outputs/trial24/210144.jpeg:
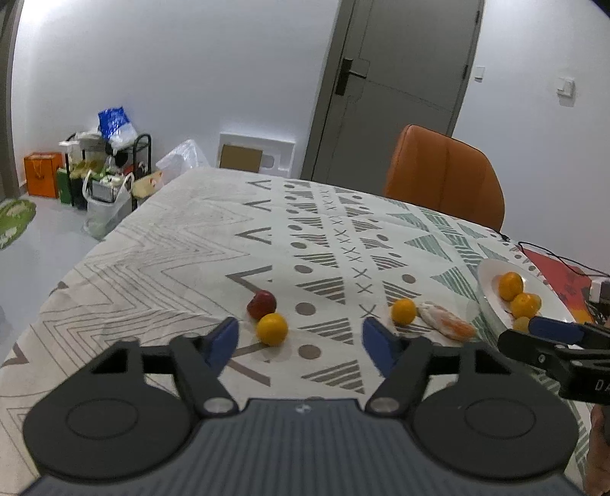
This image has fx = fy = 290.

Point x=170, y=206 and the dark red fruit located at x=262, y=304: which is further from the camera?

point x=170, y=206

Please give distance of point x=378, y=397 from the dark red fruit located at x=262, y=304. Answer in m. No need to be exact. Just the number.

0.17

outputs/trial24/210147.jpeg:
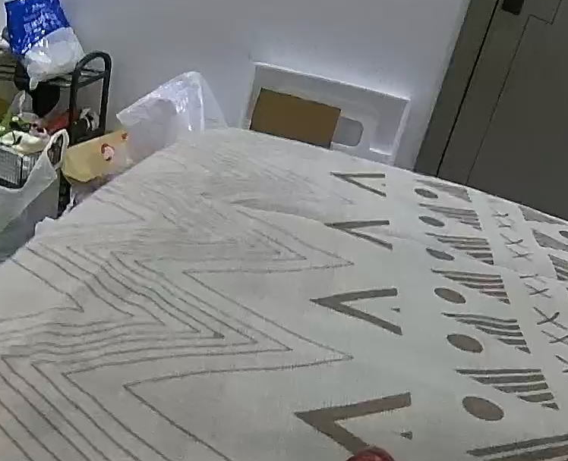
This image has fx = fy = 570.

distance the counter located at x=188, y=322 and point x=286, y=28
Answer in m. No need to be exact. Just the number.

1.47

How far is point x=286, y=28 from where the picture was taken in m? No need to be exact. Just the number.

1.56

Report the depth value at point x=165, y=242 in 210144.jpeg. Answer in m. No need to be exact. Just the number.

0.28

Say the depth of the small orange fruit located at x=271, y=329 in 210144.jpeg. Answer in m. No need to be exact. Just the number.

0.20

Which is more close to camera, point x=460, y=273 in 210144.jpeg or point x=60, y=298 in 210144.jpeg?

point x=60, y=298 in 210144.jpeg

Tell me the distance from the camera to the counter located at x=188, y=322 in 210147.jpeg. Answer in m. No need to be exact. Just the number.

0.23

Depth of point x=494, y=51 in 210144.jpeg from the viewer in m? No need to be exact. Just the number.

1.02

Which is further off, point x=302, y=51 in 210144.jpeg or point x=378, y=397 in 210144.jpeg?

point x=302, y=51 in 210144.jpeg

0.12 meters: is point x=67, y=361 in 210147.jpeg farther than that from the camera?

Yep

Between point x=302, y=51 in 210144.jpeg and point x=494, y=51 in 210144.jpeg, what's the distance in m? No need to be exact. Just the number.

1.13

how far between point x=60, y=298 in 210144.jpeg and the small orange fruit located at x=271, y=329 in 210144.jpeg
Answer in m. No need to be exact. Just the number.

0.19

